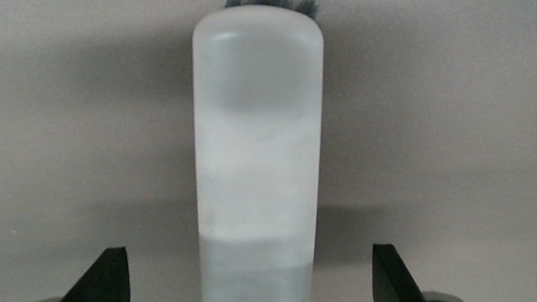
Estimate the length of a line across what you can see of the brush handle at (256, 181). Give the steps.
True span ≈ 4.2 cm
Edge pixels: (198, 181), (317, 181)
Span in pixels = 317 − 198 = 119 px
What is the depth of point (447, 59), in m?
0.16
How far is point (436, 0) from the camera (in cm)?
15.7
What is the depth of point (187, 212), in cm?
19.0
